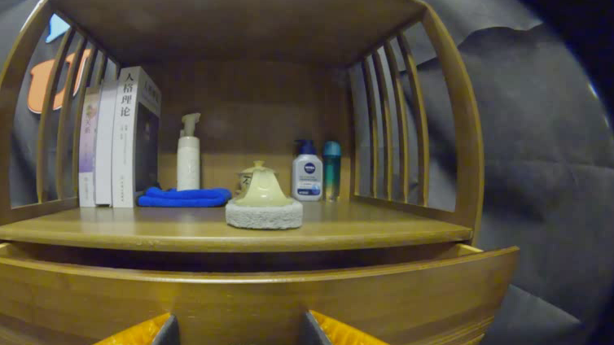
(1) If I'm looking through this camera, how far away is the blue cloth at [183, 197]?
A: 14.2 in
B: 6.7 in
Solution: A
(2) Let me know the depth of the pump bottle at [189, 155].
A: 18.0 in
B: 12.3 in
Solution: A
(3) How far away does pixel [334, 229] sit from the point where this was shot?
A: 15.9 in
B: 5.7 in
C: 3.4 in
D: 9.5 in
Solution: D
